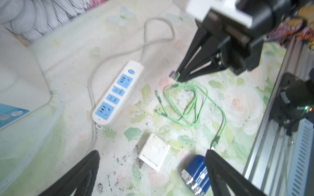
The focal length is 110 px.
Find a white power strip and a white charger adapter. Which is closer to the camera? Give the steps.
White power strip: pixel (119, 92), depth ≈ 29.2 cm
White charger adapter: pixel (154, 152), depth ≈ 24.3 cm
Depths: 24.3 < 29.2
Closer to the camera: white charger adapter
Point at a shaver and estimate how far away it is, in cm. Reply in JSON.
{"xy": [195, 173], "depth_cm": 23.0}
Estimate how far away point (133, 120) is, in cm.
29.5
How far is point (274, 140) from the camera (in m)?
0.31
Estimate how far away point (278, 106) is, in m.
0.34
